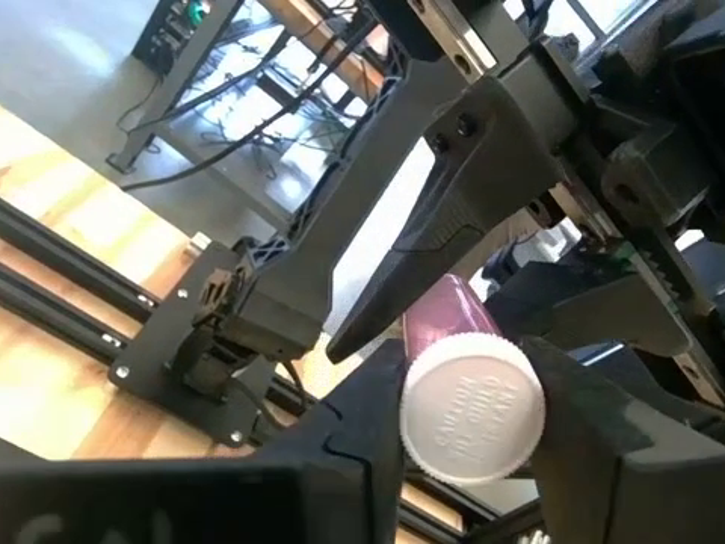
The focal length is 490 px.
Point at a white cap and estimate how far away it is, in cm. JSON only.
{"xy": [472, 408], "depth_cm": 8.2}
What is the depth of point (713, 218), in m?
0.127
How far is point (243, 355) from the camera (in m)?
0.404
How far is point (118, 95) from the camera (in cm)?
193.9
